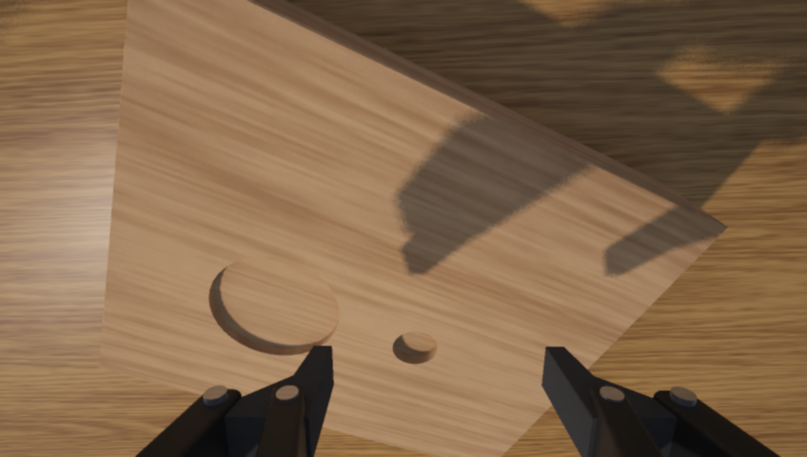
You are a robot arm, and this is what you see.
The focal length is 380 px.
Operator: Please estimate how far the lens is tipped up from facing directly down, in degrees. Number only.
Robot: 30
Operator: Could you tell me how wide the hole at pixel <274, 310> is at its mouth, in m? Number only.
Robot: 0.04
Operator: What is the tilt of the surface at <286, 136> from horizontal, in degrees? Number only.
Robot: 0
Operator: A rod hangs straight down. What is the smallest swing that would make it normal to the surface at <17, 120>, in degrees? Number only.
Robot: 0
